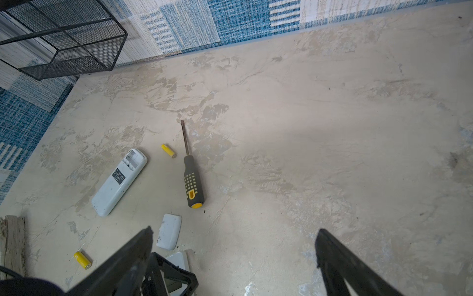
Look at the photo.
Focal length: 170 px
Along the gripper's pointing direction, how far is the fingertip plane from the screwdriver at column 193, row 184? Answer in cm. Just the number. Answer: 16.2
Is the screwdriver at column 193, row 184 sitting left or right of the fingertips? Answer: left
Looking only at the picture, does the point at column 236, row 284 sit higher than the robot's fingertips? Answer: No.
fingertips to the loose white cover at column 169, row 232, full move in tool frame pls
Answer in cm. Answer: 10.7 left, 16.0 down, 12.9 forward
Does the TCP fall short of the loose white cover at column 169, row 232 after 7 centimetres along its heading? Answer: Yes.
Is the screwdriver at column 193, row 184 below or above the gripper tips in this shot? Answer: Above.
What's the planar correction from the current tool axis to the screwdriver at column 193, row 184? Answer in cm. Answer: 6.6 left, 9.3 down
